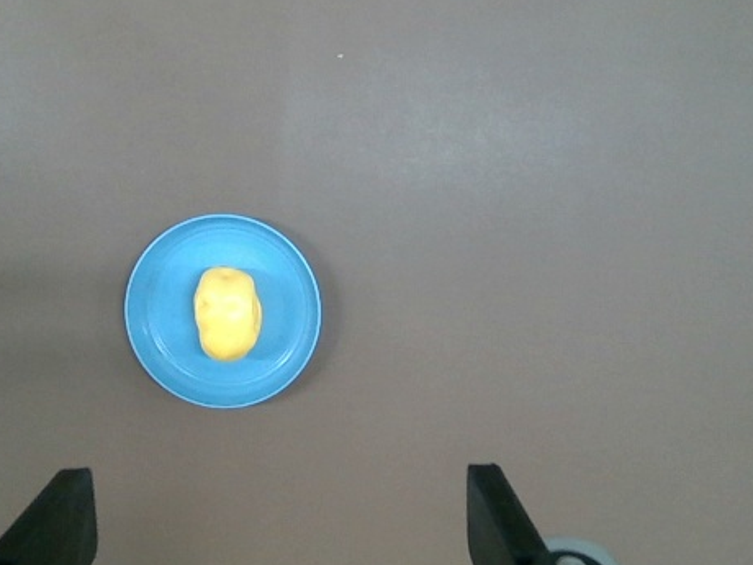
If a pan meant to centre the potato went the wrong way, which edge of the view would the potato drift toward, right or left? left
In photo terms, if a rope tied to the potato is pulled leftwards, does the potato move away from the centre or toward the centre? away from the centre
